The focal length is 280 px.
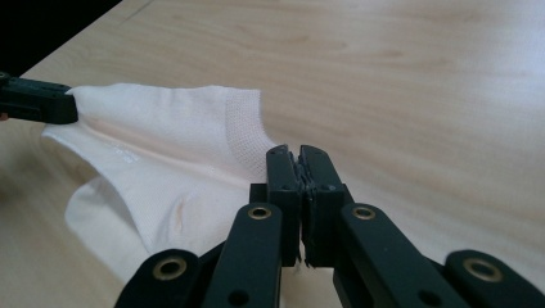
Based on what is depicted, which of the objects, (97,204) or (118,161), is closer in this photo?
(118,161)

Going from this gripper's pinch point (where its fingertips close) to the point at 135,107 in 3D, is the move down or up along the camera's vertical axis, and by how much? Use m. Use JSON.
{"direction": "up", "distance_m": 0.036}

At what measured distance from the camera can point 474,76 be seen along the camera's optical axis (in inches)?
7.93

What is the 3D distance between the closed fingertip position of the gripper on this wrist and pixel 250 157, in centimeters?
2.7

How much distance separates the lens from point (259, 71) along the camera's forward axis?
268 mm

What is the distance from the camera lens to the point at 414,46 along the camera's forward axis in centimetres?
23.4

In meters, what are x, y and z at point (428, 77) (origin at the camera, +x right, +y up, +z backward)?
(0.119, 0.058, -0.212)

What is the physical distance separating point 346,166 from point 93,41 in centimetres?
42.0

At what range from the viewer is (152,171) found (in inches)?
6.69

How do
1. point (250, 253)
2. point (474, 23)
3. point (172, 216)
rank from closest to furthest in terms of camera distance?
1. point (250, 253)
2. point (172, 216)
3. point (474, 23)

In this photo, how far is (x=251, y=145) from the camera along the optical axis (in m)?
0.132

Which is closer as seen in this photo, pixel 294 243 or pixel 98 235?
pixel 294 243

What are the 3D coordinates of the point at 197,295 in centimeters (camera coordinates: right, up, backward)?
(-1.4, -2.8, -5.4)

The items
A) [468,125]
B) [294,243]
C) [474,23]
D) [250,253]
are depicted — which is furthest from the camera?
[474,23]

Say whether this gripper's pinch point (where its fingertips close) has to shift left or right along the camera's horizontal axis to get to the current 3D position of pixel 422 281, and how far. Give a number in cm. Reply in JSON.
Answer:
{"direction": "right", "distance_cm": 1.8}

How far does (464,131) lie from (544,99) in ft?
0.177

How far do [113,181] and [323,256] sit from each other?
0.149 metres

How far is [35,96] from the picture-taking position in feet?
0.611

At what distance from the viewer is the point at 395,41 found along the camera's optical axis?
0.244 m

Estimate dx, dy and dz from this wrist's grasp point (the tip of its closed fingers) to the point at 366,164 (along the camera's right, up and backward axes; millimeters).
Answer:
(53, -1, -71)

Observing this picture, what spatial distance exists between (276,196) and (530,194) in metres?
0.155

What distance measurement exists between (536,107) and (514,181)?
2.34 inches

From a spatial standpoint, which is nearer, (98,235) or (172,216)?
(172,216)

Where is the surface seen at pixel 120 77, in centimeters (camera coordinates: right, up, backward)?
(-17.9, 9.0, -32.9)

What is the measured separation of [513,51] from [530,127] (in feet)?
0.237

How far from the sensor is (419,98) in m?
0.203

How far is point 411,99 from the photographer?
0.669 feet
